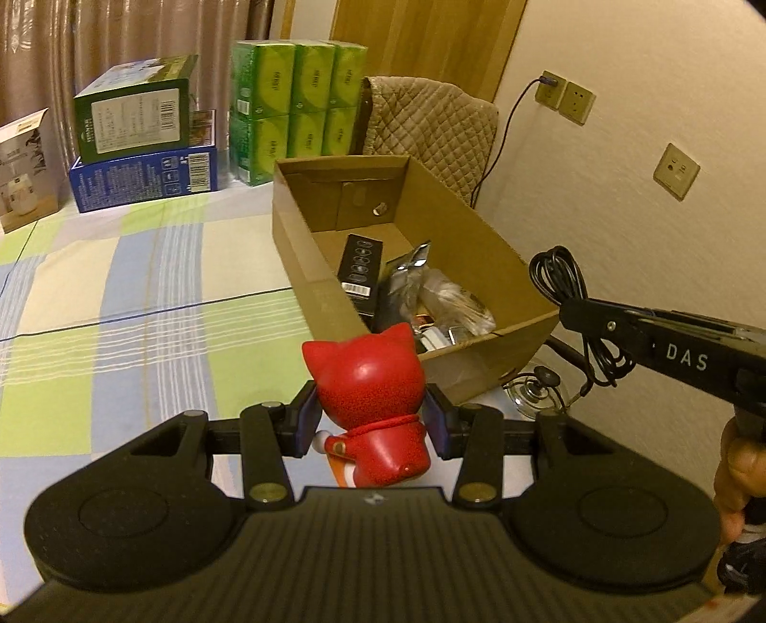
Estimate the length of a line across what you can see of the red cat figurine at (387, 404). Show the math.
True size ~ 3.8 cm
Edges: (329, 417), (422, 397)
Size in the image = sqrt((422 - 329)**2 + (417 - 397)**2) = 95 px
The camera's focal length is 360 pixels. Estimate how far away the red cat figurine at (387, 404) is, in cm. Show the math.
Distance from the camera = focal length * true size / size in the image = 360 * 3.8 / 95 = 14.4 cm
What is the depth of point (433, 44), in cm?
68.2
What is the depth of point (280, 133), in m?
0.57
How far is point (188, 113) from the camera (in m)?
0.45
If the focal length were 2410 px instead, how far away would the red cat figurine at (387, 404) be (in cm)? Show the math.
Distance from the camera = focal length * true size / size in the image = 2410 * 3.8 / 95 = 96.4 cm
